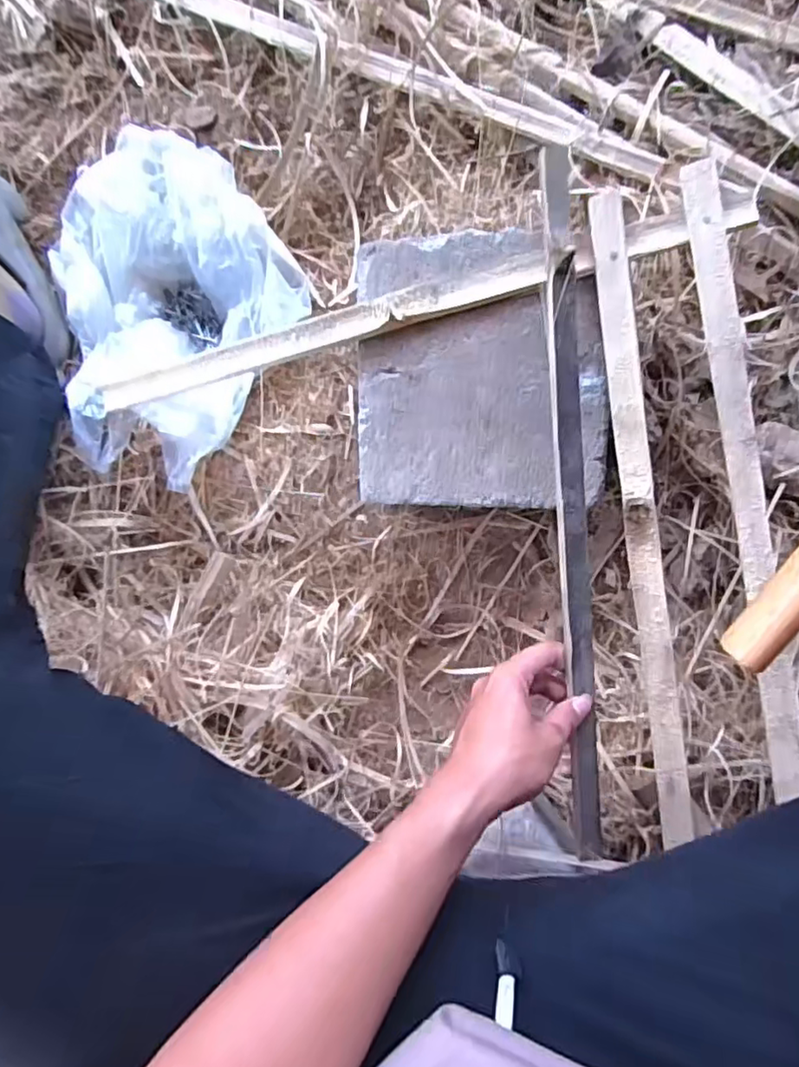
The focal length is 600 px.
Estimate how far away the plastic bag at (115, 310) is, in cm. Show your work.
Opposite edges: (173, 131), (173, 491)
Actual size ≈ 32.6 cm
Size in pixels = 491 - 131 = 360 px
Distance from the camera = focal length · actual size / size in pixels = 600 · 32.6 / 360 = 54.3 cm
